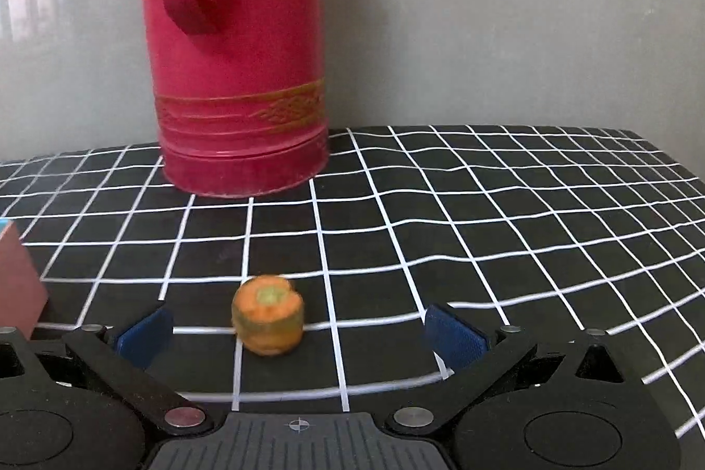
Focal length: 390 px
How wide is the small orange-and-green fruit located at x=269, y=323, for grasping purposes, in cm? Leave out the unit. 3.3
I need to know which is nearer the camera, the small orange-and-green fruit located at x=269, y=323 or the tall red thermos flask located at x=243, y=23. small orange-and-green fruit
